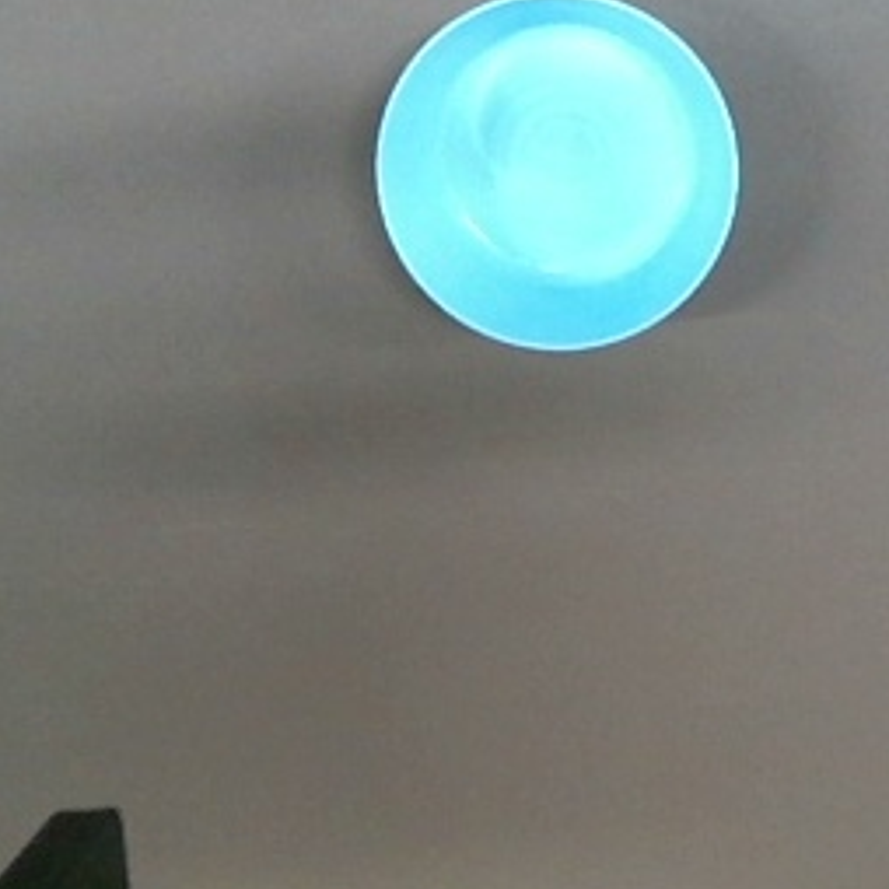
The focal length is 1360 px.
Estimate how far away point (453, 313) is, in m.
0.464
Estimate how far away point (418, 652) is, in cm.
54.0
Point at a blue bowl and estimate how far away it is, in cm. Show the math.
Position in the image: (558, 169)
Endpoints: (379, 169), (736, 169)
Apparent span = 736 - 379 = 357 px
Physical span ≈ 12.1 cm
Depth = focal length × physical span / apparent span = 1360 × 12.1 / 357 = 46.1 cm
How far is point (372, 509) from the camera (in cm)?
52.6
